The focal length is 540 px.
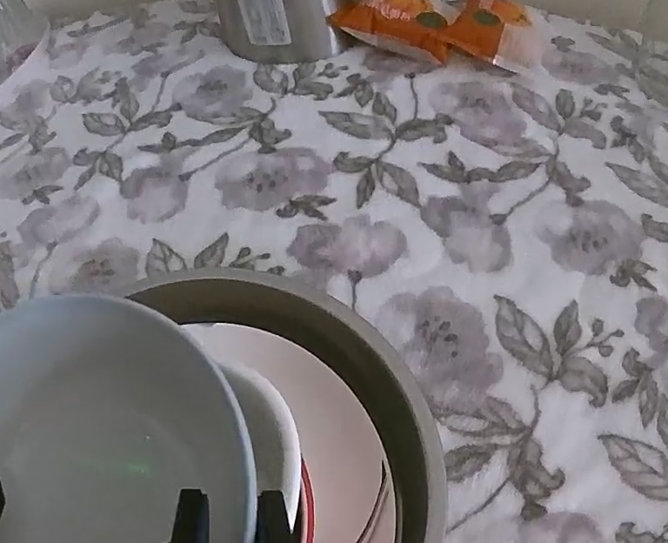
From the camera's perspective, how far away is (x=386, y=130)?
0.38 m

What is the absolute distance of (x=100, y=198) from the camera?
0.36m

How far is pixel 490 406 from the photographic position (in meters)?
0.26

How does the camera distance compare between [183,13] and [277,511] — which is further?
[183,13]

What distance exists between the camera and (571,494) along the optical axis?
0.23 meters

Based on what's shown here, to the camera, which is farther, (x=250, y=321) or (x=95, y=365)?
(x=250, y=321)

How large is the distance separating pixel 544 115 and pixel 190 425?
0.36m

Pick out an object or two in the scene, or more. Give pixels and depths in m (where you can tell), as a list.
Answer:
- wide grey-rimmed dish (410, 412): 0.226 m
- red-rimmed floral plate (318, 535)

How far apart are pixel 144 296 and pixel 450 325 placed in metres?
0.17

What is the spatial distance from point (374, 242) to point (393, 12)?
214 millimetres

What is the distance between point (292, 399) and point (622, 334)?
194 millimetres

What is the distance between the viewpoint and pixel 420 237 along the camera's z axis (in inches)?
12.62

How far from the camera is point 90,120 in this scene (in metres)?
0.42

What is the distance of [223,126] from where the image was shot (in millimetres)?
395

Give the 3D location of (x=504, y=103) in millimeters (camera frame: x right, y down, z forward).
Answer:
(136, -132, 388)

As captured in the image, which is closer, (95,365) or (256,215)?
(95,365)

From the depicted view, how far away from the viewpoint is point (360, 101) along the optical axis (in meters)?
0.40

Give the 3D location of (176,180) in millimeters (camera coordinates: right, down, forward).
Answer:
(-109, -67, 365)
